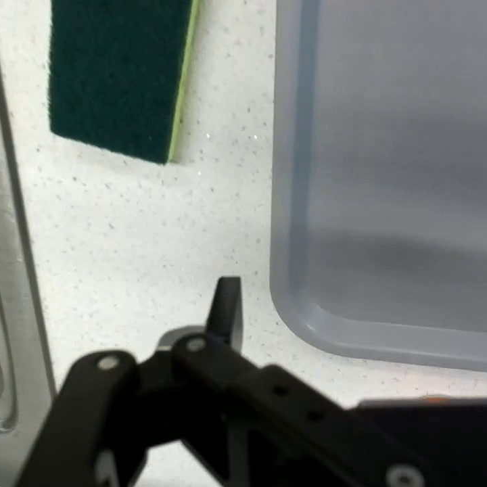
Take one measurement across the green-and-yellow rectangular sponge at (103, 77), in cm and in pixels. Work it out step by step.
Actual size ≈ 7.3 cm
Edge pixels: (50, 76), (184, 81)
Size in pixels = √((184 - 50)² + (81 - 76)²) = 134 px
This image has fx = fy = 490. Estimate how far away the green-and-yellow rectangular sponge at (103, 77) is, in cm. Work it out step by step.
Distance from the camera = focal length × actual size / size in pixels = 490 × 7.3 / 134 = 26.7 cm
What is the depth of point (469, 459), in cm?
8.0
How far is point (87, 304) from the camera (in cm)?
36.1
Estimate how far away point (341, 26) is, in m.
0.25
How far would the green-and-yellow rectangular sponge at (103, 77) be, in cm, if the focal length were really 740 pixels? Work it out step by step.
Distance from the camera = focal length × actual size / size in pixels = 740 × 7.3 / 134 = 40.3 cm
